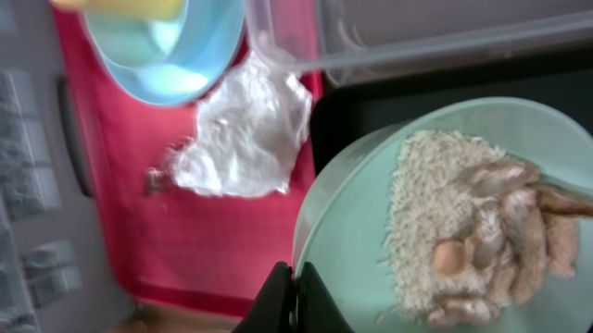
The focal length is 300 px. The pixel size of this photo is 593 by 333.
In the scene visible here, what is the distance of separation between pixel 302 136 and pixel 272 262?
0.129m

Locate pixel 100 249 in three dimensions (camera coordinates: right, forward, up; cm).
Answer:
(-24.0, 37.0, -10.4)

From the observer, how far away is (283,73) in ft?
0.779

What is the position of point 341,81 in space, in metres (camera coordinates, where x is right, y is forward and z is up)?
(0.036, 0.226, 0.063)

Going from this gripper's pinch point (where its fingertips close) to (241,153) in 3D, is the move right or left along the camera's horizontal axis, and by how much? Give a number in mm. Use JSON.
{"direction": "left", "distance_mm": 43}

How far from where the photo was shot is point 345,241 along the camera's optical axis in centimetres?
12.0

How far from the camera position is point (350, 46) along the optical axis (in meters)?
0.224

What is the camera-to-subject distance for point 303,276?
80 mm

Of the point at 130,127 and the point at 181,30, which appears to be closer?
the point at 181,30

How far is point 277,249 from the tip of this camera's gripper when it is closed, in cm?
19.9

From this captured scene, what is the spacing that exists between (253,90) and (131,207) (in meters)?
0.231

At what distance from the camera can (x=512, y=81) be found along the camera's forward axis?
191 millimetres

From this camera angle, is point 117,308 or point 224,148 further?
point 117,308

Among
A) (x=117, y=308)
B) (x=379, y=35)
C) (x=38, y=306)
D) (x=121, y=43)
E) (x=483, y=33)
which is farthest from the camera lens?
(x=117, y=308)

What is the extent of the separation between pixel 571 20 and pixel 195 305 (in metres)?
0.385

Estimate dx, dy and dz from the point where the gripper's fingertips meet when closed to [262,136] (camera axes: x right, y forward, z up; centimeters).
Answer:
(-2.5, 14.9, 5.8)

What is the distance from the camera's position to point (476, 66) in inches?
6.84

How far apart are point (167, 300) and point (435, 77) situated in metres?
0.353

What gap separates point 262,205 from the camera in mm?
285

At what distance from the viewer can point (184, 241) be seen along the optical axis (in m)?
0.334

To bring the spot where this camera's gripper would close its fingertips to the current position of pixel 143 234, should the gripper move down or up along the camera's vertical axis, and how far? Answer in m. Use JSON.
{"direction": "down", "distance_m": 0.048}

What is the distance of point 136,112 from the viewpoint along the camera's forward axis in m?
0.329

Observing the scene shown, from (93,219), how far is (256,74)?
28.5cm

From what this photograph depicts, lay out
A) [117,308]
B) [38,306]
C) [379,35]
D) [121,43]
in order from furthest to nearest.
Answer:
1. [117,308]
2. [38,306]
3. [121,43]
4. [379,35]

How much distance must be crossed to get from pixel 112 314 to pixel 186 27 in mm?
360

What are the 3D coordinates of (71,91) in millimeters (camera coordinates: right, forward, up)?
(-260, 348, 87)

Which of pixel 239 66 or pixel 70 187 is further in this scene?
pixel 70 187
